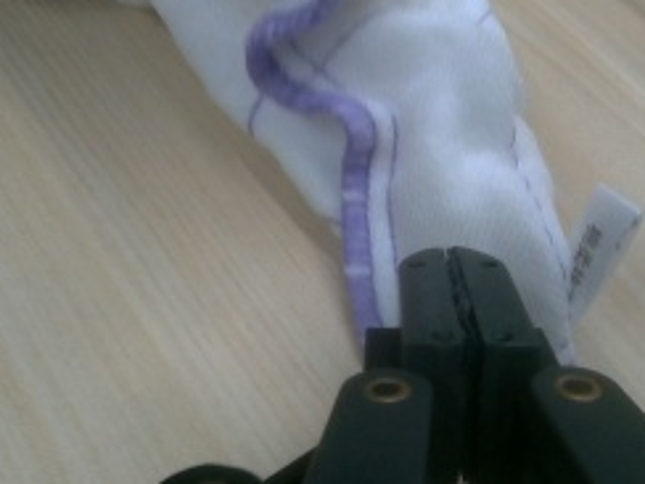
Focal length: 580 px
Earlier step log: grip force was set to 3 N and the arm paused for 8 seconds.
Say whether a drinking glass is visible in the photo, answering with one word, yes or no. No
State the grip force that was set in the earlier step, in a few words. 3 N
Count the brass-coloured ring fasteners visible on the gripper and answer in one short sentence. There are two brass-coloured ring fasteners visible.
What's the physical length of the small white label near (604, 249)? 0.8 in
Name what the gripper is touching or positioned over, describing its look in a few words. White fabric with purple trim
